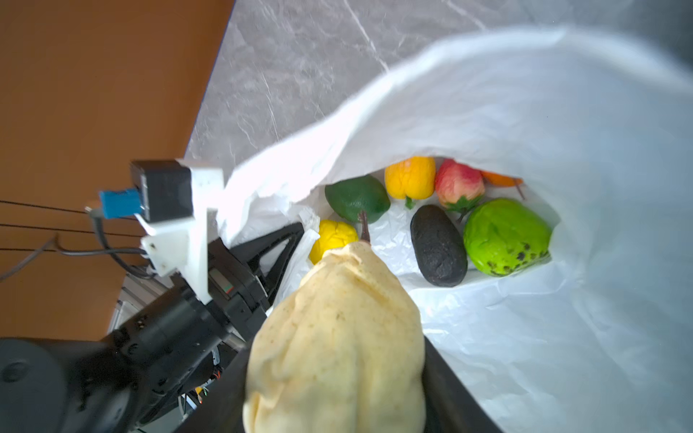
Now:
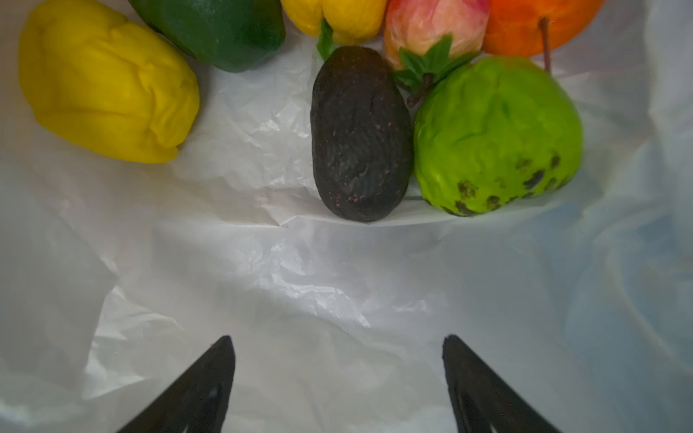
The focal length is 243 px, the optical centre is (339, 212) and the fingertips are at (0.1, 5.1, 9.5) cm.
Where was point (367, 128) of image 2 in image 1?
[438, 246]
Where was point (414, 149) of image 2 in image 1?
[465, 249]
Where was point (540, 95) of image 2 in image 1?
[512, 219]
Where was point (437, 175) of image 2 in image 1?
[478, 260]
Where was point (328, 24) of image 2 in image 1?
[408, 196]
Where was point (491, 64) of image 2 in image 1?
[487, 208]
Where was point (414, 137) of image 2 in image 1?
[464, 243]
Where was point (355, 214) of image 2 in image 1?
[443, 284]
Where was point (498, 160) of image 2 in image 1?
[499, 251]
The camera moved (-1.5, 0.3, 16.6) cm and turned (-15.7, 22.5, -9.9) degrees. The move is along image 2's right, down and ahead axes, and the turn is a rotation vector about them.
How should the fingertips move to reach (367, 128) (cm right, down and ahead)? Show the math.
Match in image 1: (438, 246)
Lens distortion: small, but non-square pixels can throw off triangulation
Depth ≈ 10.8 cm
Right of the camera ≈ 1.2 cm
Down from the camera ≈ -3.5 cm
From the fingertips = (right, down, depth) - fingertips = (1.2, -3.5, 10.8) - (0.1, 5.1, 9.5) = (1.1, -8.6, 1.3) cm
Between the fingers? no
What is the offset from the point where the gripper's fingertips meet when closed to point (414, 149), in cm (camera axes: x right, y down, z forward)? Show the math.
Match in image 1: (465, 249)
Lens distortion: small
Corrected for the turn = (465, 249) rotated by (15.7, -22.5, 9.9) degrees = (357, 192)
Parallax in x = 357 - 414 = -57 px
Pixels from centre = 357 - 339 = 18 px
Depth = (focal length * move right - pixels from centre * move ahead) / parallax = (243 * (-1.5) - 18 * 16.6) / (-57) = (-364.5 - 298.8) / (-57) = -663.3 / (-57) = 11.6 cm
Right of the camera ≈ 3.5 cm
Down from the camera ≈ -2.8 cm
From the fingertips = (right, down, depth) - fingertips = (3.5, -2.8, 11.6) - (0.1, 5.1, 9.5) = (3.4, -7.9, 2.1) cm
Between the fingers? no
